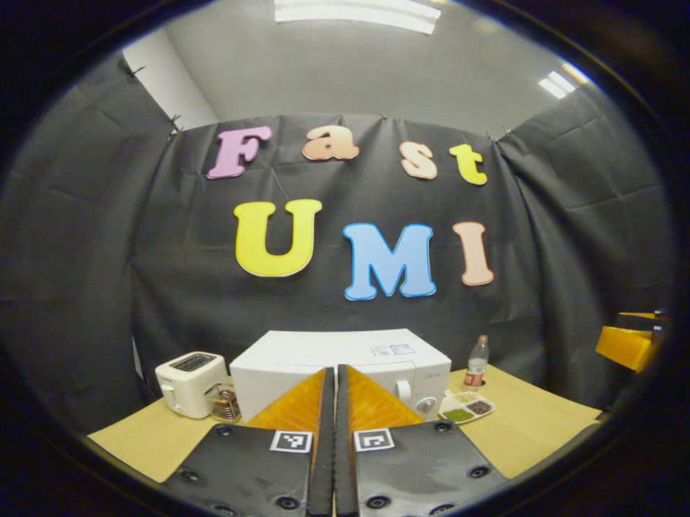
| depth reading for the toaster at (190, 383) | 15.7 in |
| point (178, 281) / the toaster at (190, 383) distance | 20.0 in |
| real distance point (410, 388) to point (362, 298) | 19.3 in |
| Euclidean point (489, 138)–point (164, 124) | 82.0 in |
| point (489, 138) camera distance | 44.4 in |
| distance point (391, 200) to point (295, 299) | 23.7 in |
